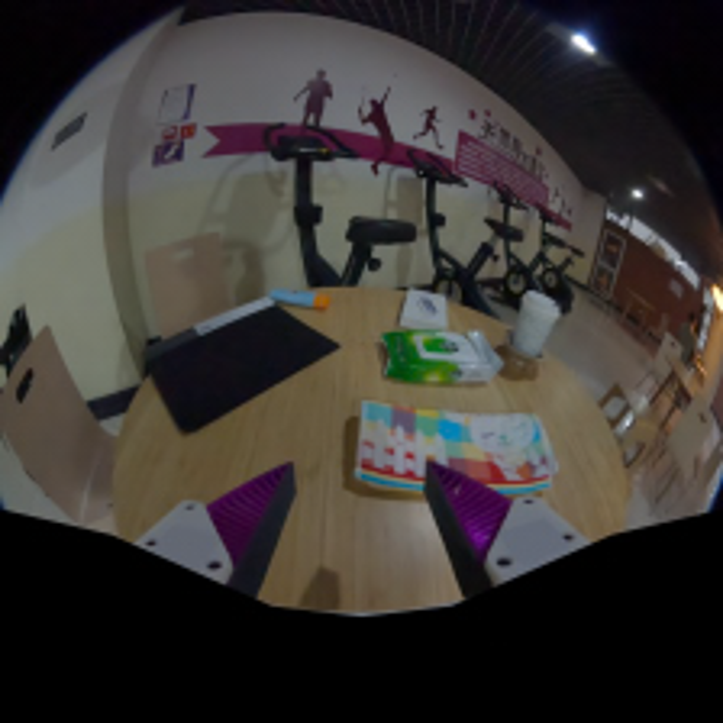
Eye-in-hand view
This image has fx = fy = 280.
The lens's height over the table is 29.4 centimetres.
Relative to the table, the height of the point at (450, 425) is 1.7 centimetres.
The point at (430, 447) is 1.7 centimetres above the table.
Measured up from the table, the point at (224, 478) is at 0.0 centimetres.
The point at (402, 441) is 2.2 centimetres above the table.
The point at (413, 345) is 3.5 centimetres above the table.
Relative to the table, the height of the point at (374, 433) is 2.8 centimetres.
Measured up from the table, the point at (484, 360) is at 4.2 centimetres.
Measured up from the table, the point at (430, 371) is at 2.3 centimetres.
